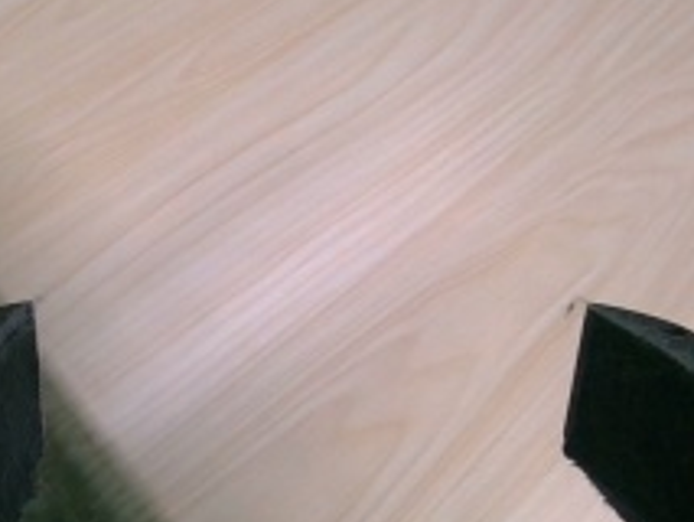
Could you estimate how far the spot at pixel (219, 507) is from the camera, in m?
Somewhere near 0.242 m.
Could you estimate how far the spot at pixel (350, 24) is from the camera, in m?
Somewhere near 0.365 m.
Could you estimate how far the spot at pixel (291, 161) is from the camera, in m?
Somewhere near 0.318 m.
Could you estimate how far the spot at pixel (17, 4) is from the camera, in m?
Somewhere near 0.339 m.
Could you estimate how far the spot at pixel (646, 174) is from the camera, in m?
Somewhere near 0.346 m.
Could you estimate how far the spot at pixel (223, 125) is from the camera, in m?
Somewhere near 0.322 m.
